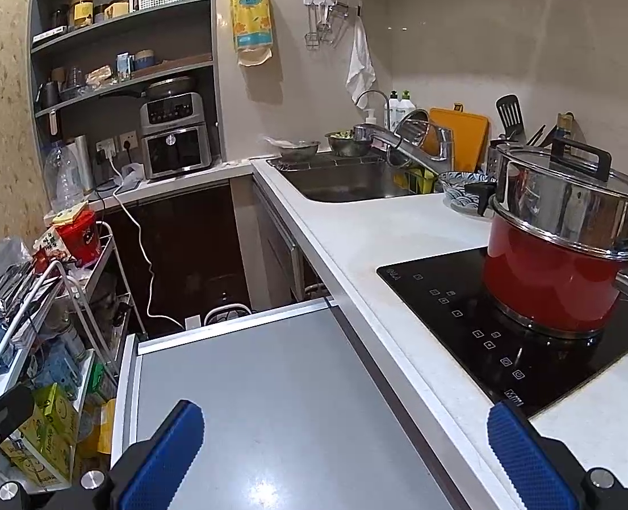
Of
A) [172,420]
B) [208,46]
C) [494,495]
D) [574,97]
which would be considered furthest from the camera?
[208,46]

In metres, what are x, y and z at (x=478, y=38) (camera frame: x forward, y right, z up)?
(0.833, 0.470, 0.688)

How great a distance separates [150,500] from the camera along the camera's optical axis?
66 millimetres

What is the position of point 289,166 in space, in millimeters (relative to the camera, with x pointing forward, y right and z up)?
(1213, -88, 315)

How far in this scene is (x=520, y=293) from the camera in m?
0.342

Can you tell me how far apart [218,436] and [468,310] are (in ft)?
1.145

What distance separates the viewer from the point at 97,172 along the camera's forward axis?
4.424 ft

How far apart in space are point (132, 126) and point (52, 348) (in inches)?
41.16

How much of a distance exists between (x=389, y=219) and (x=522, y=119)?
1.702ft

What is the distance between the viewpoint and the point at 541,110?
0.697 metres

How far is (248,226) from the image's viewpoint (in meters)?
1.485

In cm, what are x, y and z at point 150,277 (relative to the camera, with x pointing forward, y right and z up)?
(141.5, -71.6, -7.7)

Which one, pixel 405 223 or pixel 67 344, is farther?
pixel 67 344

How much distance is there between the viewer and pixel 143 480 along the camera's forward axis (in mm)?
66

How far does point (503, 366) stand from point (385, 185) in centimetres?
111.5

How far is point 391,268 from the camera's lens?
0.485m

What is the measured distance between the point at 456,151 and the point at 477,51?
345mm

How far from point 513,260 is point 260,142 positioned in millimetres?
1178

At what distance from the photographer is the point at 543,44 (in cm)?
62.2

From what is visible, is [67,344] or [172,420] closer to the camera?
[172,420]

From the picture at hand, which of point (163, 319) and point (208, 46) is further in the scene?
point (163, 319)

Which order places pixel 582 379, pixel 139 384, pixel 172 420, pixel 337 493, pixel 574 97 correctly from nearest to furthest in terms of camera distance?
pixel 172 420 < pixel 582 379 < pixel 337 493 < pixel 139 384 < pixel 574 97

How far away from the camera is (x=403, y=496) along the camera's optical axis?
296mm
